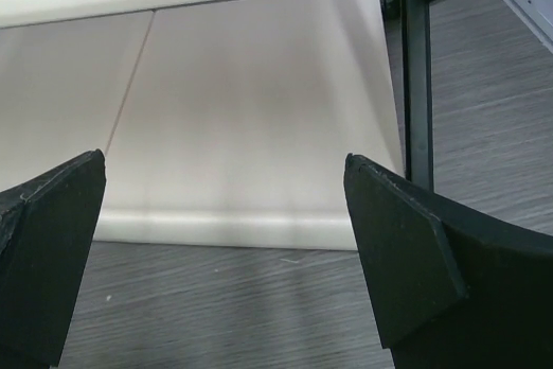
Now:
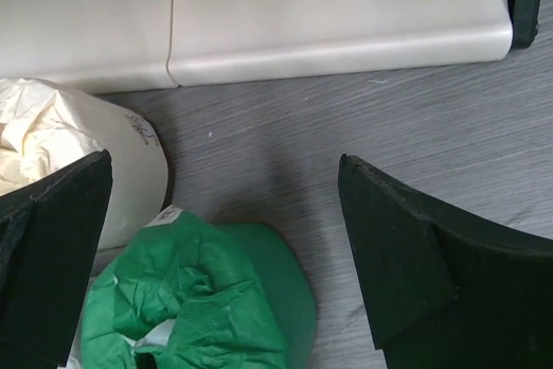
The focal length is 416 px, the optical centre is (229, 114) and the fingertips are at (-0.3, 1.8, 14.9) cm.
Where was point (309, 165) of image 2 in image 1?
[208, 349]
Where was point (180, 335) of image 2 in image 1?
out of view
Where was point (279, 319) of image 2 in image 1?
out of view
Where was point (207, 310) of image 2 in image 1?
out of view
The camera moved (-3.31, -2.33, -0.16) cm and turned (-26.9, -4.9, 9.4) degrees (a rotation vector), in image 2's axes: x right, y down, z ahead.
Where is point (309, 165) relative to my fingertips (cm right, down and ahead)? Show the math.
In image 1: (208, 349)
Lens distortion: small
Corrected for the turn = (208, 349) rotated by (26.9, 4.9, -9.4) degrees = (263, 131)
Shift in x = 263 - 309 = -46 px
Pixels from centre = 263 - 229 = 34 px
Depth = (focal length * move right - pixels from centre * move ahead) / shift = (416 * (-3.31) - 34 * (-0.16)) / (-46) = (-1376.96 - (-5.44)) / (-46) = -1371.52 / (-46) = 29.8 cm
Right of the camera = (x - centre x) * depth / focal length = (309 - 229) * 29.8 / 416 = 5.7 cm
Down from the camera = (y - centre y) * depth / focal length = (165 - 114) * 29.8 / 416 = 3.7 cm
From the fingertips = (right, down, depth) - fingertips = (5.7, 3.7, 29.8) - (-0.3, 1.8, 14.9) = (6.0, 1.9, 14.9) cm
Between the fingers? no
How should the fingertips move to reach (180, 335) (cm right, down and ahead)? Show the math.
In image 1: out of view, so can't triangulate
Depth: about 17.7 cm
Right of the camera = (x - centre x) * depth / focal length = (180 - 229) * 17.7 / 416 = -2.1 cm
Down from the camera = (y - centre y) * depth / focal length = (335 - 114) * 17.7 / 416 = 9.4 cm
From the fingertips = (right, down, depth) - fingertips = (-2.1, 9.4, 17.7) - (-0.3, 1.8, 14.9) = (-1.8, 7.6, 2.8) cm
Between the fingers? no
